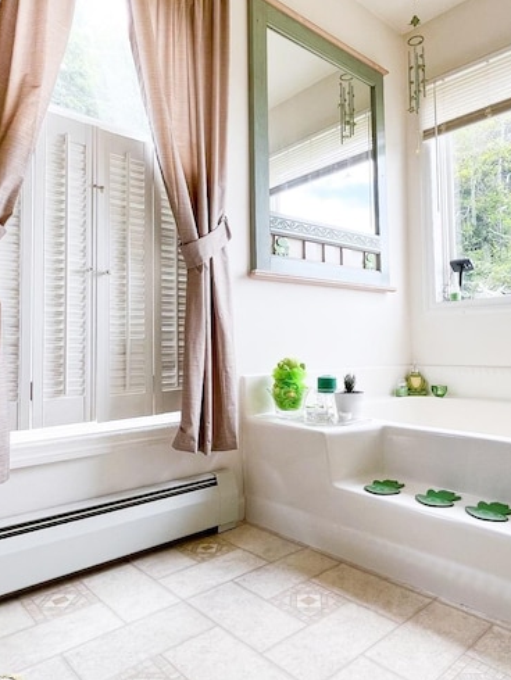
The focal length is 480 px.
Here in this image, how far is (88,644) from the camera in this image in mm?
1314

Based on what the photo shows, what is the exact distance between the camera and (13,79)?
143 cm

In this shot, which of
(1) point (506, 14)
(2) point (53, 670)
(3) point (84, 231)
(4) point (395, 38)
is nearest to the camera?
(2) point (53, 670)

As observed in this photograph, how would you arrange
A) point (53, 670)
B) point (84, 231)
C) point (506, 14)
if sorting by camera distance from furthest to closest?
point (506, 14) → point (84, 231) → point (53, 670)

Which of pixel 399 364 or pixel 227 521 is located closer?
pixel 227 521

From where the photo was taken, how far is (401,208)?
2.93m

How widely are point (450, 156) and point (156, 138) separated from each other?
1.87 metres

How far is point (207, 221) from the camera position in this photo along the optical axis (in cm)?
190

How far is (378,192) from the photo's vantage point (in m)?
2.74

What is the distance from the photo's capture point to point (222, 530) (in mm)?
2042

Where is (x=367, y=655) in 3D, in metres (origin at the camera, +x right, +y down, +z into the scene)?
(0.29, 0.79, 1.21)

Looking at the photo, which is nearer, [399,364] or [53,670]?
[53,670]

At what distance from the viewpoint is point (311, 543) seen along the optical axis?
72.7 inches

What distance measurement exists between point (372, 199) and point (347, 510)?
1.79m

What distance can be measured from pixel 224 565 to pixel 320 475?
18.1 inches

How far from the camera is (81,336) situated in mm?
1840

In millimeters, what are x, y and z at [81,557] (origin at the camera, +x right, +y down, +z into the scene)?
(-568, 715, 1660)

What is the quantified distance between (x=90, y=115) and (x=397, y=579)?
2001mm

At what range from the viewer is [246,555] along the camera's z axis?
1.81 metres

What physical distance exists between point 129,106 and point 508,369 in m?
2.19

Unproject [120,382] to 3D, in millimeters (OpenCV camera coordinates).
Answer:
(-518, 159, 1914)

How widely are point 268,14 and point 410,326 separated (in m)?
1.87

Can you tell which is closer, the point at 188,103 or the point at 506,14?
the point at 188,103
